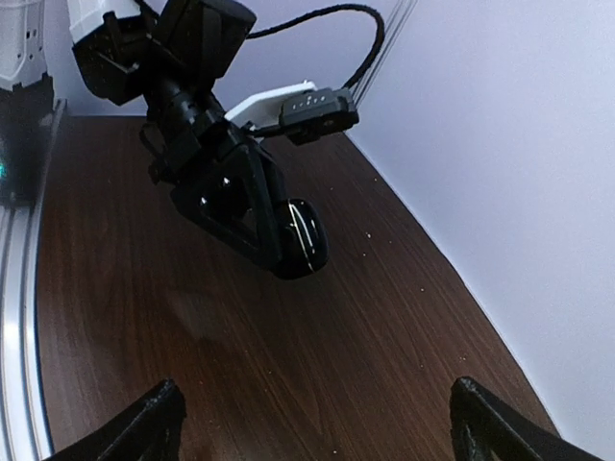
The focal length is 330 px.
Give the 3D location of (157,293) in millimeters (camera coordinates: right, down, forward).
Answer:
(-181, 76, 346)

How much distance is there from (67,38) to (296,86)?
21.96 inches

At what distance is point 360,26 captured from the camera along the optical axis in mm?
708

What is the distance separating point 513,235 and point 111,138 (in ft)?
2.526

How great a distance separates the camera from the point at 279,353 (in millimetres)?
359

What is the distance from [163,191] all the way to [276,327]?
0.264m

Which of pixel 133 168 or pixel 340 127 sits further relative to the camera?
pixel 133 168

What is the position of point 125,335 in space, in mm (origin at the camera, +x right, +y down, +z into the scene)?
(-198, 114, 294)

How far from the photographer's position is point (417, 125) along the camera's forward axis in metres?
0.720

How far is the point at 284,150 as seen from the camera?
0.685m

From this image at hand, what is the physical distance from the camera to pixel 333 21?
670 mm

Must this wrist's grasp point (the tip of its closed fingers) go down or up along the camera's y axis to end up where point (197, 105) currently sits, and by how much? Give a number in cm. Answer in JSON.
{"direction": "up", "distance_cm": 15.3}

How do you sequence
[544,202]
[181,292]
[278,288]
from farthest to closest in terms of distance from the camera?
[544,202] → [278,288] → [181,292]

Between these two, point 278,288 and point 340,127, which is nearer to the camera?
point 340,127

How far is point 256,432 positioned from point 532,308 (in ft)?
1.763

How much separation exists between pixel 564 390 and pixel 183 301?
2.246 ft

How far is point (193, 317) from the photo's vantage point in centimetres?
34.7

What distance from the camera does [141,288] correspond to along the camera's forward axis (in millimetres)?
341

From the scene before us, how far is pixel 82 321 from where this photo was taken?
11.00 inches

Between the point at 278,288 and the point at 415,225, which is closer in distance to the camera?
the point at 278,288

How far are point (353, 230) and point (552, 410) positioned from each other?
550 mm

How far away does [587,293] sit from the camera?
0.427m

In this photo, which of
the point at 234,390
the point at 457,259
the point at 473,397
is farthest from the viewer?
the point at 457,259

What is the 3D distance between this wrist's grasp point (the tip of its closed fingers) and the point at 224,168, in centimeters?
15.3

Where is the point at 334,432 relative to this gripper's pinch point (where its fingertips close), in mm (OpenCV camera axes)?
(24, 172, 220)

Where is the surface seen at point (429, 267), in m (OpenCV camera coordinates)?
(0.226, 0.075, 0.600)

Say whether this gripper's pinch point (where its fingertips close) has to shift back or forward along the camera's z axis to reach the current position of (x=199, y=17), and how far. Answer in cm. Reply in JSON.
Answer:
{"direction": "forward", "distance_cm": 9.8}
